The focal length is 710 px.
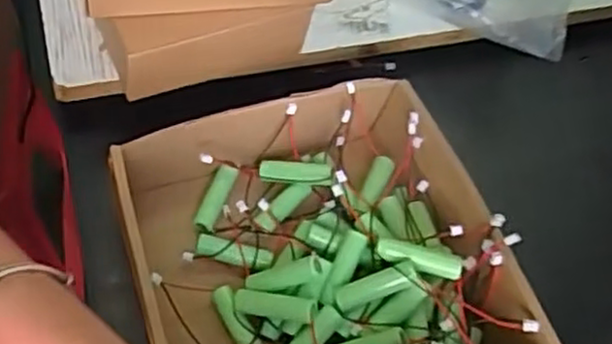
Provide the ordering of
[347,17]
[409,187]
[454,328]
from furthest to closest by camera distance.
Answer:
1. [347,17]
2. [409,187]
3. [454,328]

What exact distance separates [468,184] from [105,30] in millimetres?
268

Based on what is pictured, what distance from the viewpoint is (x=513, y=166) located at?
0.547 meters

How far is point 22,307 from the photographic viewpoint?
0.956 feet

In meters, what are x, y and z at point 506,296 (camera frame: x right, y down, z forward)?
(0.110, 0.069, 0.418)

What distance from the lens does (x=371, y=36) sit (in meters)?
0.533

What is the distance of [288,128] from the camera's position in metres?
0.475

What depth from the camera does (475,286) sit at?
0.429 meters

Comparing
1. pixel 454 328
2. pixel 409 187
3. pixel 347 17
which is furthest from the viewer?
pixel 347 17

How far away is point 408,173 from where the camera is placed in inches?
18.56

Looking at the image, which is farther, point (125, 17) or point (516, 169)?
point (516, 169)

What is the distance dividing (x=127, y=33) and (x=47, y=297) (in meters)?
0.204

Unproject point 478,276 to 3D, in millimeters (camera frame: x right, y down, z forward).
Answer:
(98, 60, 429)

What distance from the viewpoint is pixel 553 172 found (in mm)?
550

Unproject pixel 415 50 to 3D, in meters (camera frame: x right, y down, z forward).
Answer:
(0.083, -0.094, 0.558)

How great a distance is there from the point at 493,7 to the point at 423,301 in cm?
24.2

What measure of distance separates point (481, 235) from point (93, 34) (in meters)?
0.291

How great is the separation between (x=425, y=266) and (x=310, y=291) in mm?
69

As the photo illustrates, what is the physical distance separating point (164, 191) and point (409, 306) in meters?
0.176

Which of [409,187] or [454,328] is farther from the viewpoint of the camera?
[409,187]

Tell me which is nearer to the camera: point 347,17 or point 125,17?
point 125,17

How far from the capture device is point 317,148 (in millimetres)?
495

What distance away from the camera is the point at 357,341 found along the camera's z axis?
412 millimetres
